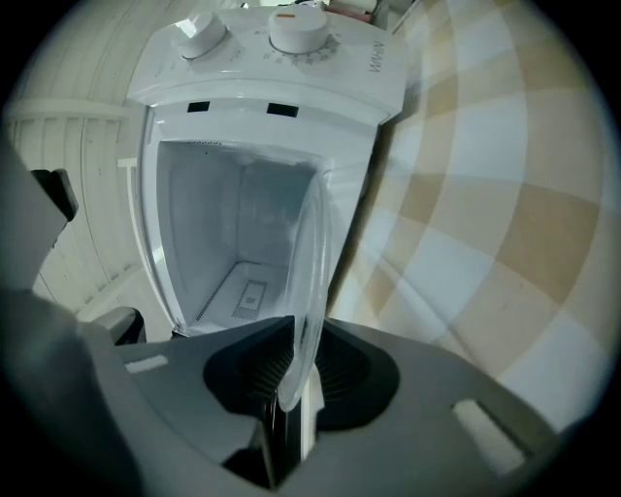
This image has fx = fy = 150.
So how far away from us is point (181, 257) in this picture? Round it.
=> Approximately 18 cm
Which has the lower depth value, point (236, 205) or point (270, 233)?
=> Point (236, 205)
Depth reading at point (250, 187)? Round it.
=> Approximately 31 cm
Checking: how far is point (186, 334) from my camera right now? Round it.
=> Approximately 19 cm
For this image, determine the depth of point (264, 249). Round it.
=> Approximately 40 cm
How far is point (263, 217) from me, looking through this camera? Round it.
=> Approximately 36 cm
How far do you reckon point (250, 187) is from point (181, 257)? Round it.
=> Approximately 21 cm
